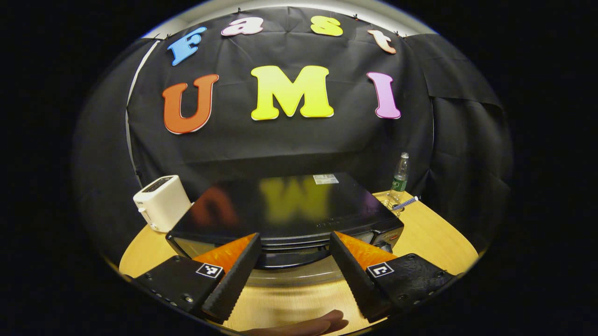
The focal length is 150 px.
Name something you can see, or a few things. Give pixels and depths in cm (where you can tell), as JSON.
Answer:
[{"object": "small wire holder", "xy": [396, 203]}, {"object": "white toaster", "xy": [161, 202]}, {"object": "black electric oven", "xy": [289, 210], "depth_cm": 18.8}, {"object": "plastic bottle", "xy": [400, 175], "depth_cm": 41.3}]

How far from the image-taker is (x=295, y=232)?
0.15m

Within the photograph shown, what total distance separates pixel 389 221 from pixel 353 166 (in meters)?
0.49

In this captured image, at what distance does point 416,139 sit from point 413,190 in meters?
0.34

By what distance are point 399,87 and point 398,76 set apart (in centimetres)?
9.2

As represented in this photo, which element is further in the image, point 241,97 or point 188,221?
point 241,97

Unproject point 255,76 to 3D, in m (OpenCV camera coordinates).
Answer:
(-0.162, -0.418, 0.451)

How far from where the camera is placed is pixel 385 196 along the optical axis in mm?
500

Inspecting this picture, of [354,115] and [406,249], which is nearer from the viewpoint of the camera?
[406,249]

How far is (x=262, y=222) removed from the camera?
0.16 metres

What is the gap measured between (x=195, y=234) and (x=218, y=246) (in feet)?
0.13

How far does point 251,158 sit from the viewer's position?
1.796 ft

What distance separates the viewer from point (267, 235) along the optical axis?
0.14 m

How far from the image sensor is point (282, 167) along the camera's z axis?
57.1 cm

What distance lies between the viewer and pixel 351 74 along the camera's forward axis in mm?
492

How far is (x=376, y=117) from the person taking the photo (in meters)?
0.55

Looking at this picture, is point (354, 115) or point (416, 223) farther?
point (354, 115)

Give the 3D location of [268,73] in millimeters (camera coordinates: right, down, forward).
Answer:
(-112, -430, 454)
